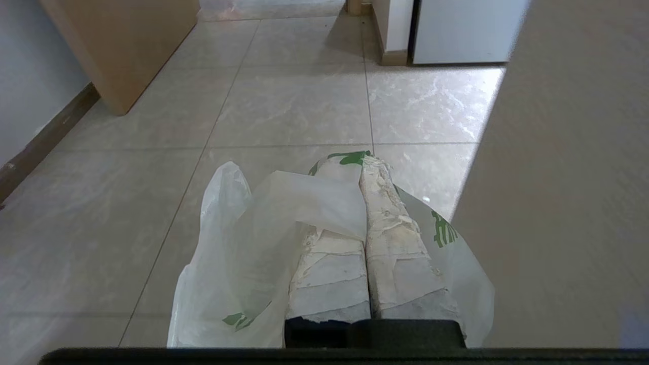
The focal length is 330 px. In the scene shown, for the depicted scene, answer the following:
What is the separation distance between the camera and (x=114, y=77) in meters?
1.29

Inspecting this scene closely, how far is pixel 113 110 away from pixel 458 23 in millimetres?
1464

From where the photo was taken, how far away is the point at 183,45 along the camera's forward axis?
1.81 meters

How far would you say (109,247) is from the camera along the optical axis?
906 mm

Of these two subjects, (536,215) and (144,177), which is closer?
(536,215)

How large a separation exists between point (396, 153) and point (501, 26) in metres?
0.79

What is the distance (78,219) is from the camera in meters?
0.98

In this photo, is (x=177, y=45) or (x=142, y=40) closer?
(x=142, y=40)

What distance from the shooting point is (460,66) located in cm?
148.9

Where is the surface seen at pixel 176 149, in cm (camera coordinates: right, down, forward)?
(-54.2, -12.9, 118.9)

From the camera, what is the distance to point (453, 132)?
1.17 m

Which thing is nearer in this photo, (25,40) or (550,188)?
(550,188)

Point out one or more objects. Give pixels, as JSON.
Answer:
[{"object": "trash bag", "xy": [238, 253]}]

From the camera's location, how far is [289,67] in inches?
61.82

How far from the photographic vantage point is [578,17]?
0.21m

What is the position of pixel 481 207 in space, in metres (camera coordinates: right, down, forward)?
(0.177, 0.025, 0.369)

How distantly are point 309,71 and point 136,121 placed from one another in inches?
30.41

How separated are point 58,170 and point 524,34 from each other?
1.41m
